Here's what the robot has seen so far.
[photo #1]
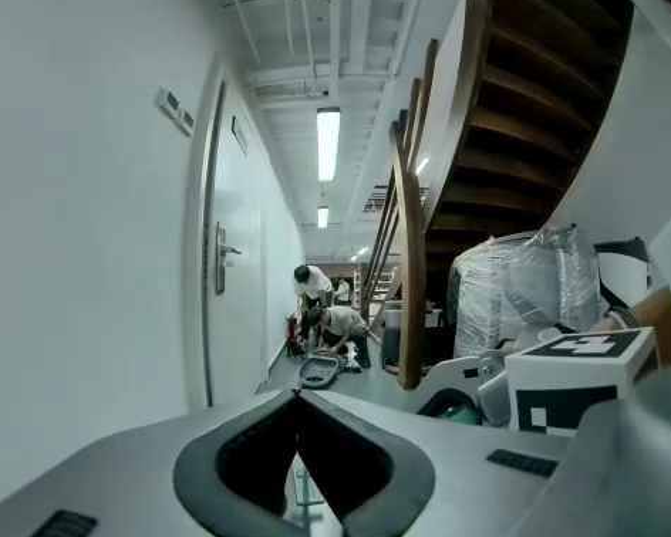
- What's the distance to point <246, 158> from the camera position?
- 5.3 feet
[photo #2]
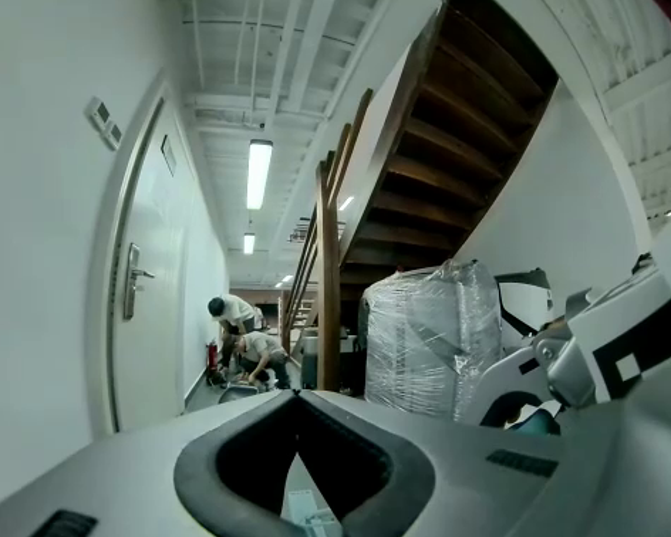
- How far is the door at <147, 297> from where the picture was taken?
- 3.5 feet
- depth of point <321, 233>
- 7.6 feet
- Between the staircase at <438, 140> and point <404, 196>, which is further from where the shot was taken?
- Point <404, 196>
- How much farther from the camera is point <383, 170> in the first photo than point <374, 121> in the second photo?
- 4.9 feet
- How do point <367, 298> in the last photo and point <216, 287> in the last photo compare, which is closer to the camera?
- Point <367, 298> in the last photo
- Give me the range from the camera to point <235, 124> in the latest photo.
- 6.0 feet
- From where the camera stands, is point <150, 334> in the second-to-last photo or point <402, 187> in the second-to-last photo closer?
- Point <150, 334> in the second-to-last photo
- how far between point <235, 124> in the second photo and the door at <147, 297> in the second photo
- 6.2 feet
